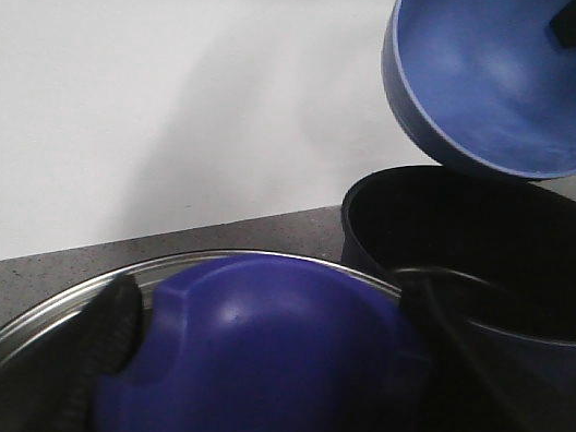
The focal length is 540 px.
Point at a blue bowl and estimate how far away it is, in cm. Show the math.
Pixel: (270, 351)
Edge pixels: (138, 351), (423, 351)
Size in the image = 423 - 138 = 285 px
Real size ~ 4.5 cm
Distance from the camera = focal length * real size / size in the image = 540 * 4.5 / 285 = 8.5 cm
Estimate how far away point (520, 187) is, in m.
0.374
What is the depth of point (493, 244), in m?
0.391
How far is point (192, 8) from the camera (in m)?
0.441
